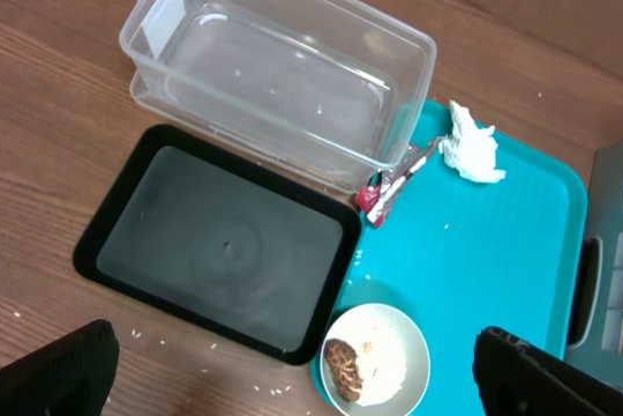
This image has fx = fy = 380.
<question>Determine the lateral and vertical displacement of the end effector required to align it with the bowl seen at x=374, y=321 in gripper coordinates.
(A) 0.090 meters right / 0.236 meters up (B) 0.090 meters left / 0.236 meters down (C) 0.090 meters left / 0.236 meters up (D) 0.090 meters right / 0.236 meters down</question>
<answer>(D)</answer>
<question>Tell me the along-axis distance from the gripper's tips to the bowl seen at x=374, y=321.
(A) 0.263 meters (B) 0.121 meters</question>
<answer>(A)</answer>
